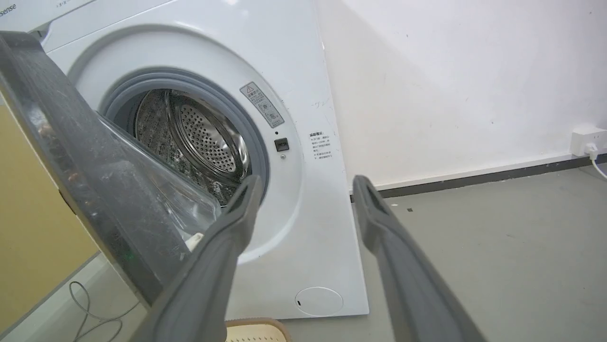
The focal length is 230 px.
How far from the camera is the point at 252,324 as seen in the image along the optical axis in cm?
48.7

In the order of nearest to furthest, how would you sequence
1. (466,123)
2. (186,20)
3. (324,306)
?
1. (186,20)
2. (324,306)
3. (466,123)

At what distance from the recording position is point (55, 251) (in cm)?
87.5

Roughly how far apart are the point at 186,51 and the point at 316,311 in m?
0.613

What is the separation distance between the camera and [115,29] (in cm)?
33.8

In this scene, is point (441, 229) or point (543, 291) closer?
point (543, 291)

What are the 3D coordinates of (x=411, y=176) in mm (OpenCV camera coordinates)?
(450, 29, 955)

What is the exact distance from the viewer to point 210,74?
14.45 inches

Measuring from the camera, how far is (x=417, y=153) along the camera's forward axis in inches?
35.83

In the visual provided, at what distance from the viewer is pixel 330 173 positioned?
400mm

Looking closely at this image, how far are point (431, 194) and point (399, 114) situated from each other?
0.363 m

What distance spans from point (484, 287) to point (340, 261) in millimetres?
403

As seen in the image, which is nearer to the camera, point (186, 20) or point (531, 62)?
point (186, 20)

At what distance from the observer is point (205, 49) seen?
13.78 inches

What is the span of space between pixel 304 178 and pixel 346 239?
0.154m

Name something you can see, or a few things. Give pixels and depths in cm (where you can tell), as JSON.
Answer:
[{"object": "door", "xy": [94, 190]}, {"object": "open drum", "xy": [198, 137], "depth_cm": 84.4}]

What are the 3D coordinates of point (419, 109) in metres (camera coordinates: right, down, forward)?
(0.426, -0.218, 0.842)

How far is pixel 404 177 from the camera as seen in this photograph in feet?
3.150
